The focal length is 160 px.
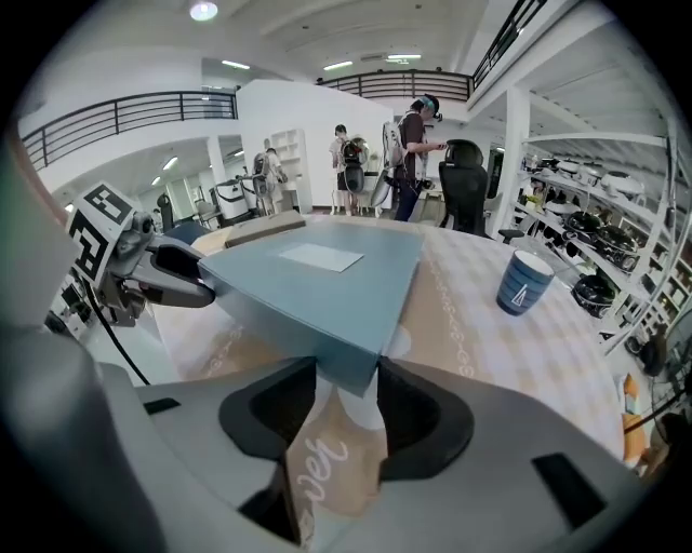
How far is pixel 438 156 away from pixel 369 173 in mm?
2931

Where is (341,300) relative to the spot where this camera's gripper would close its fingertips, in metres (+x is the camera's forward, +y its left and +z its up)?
(0.008, -0.003, 0.037)

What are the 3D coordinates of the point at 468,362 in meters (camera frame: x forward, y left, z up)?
(0.159, -0.149, -0.104)

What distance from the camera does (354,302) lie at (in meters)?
0.114

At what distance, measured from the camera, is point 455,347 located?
0.179m

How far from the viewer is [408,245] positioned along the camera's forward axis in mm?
205

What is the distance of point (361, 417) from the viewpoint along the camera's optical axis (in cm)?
12.8

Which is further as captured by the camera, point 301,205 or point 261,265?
point 301,205

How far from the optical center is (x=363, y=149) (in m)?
2.517

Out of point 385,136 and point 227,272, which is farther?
point 385,136

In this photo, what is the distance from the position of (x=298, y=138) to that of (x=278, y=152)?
1.980 ft

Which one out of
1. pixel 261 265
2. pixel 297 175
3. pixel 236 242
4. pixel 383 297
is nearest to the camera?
pixel 383 297

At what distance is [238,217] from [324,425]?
170.40 inches

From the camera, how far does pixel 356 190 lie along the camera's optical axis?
245.8 cm

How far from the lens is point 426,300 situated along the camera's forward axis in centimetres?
24.8

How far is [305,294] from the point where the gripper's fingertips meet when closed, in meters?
0.049

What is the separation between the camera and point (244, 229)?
0.459 meters

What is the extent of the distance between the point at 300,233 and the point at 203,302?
0.157 meters

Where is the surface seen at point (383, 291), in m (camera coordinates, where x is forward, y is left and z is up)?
(0.123, -0.028, -0.010)

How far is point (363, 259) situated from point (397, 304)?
0.200 feet

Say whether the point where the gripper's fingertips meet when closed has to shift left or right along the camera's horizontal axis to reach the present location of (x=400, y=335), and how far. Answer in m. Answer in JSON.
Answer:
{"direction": "right", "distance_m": 0.077}

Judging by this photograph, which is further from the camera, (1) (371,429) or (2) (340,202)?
(2) (340,202)

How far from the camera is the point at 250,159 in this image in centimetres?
337.3

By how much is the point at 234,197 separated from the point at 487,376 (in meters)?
4.416

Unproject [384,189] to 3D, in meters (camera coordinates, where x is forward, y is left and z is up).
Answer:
(1.592, -0.397, 0.945)

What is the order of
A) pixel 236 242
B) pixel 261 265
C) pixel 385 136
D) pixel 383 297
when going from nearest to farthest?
1. pixel 383 297
2. pixel 261 265
3. pixel 236 242
4. pixel 385 136

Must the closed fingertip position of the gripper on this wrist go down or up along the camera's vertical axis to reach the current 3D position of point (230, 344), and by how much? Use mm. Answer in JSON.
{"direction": "down", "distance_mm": 41}
